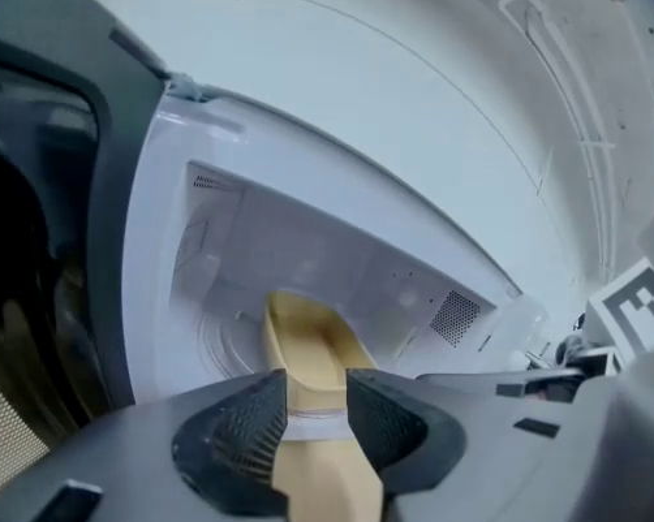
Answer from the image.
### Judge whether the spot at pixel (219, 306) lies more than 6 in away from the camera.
yes

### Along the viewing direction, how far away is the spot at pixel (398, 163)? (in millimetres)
91 mm

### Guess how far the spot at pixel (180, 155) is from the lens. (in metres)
0.065 m

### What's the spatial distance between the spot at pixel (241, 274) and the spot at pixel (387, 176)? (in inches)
13.0 in

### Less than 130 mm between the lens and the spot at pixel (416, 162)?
yes

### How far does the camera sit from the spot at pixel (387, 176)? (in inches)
3.7 in

